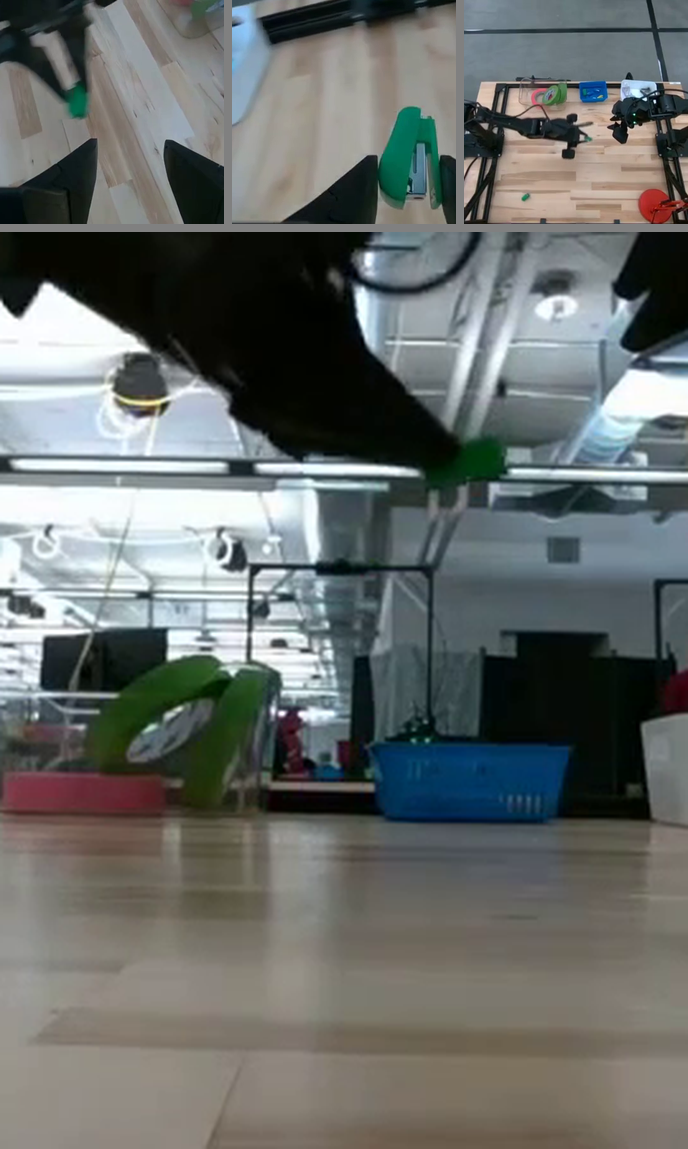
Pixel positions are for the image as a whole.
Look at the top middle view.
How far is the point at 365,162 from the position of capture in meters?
0.095

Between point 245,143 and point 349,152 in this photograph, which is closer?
point 349,152

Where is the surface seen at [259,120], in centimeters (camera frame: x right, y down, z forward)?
(-11.7, 1.3, 41.4)

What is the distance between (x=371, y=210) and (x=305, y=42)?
0.460 metres

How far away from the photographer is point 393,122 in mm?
336

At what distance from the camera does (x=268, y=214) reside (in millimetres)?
312

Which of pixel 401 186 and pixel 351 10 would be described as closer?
pixel 401 186

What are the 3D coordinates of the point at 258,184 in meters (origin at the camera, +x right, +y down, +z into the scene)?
(-0.099, 0.085, 0.343)

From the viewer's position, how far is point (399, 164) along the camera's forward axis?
0.314ft

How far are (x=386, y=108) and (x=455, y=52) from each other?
0.435 ft

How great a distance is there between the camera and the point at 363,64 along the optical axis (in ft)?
1.383

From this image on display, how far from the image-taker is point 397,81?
1.236ft

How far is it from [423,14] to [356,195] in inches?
17.48

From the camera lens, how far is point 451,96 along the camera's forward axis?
0.331 meters

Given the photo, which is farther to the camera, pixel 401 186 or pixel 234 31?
pixel 234 31

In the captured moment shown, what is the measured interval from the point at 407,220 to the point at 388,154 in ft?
0.610

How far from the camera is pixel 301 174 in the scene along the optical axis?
13.06 inches
